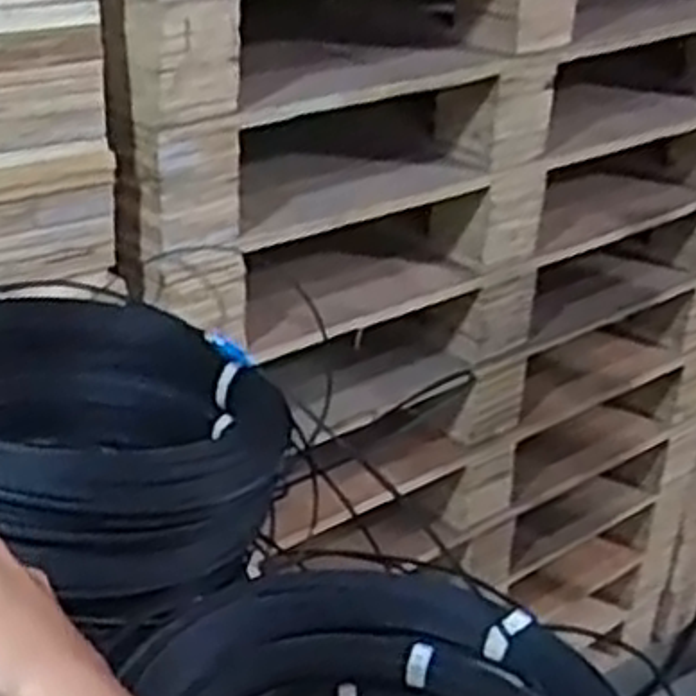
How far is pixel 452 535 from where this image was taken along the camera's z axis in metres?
1.580

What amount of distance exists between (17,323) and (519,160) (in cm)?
64.3

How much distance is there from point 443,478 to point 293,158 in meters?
0.445

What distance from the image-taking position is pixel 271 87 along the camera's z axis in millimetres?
1411

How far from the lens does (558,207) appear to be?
1.604m

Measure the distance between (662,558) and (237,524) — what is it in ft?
4.614

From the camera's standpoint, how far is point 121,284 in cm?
110.2

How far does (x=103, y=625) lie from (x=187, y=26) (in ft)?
1.745

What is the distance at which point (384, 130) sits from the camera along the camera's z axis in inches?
56.12

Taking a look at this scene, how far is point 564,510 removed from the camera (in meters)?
1.858

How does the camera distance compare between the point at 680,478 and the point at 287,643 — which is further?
the point at 680,478

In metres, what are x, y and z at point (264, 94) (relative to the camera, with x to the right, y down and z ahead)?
(-0.098, -0.289, 1.415)

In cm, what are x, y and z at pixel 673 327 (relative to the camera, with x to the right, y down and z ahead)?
(48.1, -2.6, 185.5)

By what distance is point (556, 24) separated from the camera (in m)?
1.339

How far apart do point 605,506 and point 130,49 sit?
1.182 meters

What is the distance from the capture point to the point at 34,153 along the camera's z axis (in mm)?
1030

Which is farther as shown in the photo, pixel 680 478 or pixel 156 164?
pixel 680 478

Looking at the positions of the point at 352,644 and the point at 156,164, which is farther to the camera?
the point at 156,164

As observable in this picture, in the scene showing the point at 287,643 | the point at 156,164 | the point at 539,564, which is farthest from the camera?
the point at 539,564

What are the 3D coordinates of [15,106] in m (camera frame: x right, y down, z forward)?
(-0.263, -0.189, 0.947)

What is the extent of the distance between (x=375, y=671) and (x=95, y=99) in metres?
0.526

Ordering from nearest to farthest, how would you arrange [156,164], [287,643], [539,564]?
[287,643], [156,164], [539,564]

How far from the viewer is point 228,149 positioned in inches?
43.90
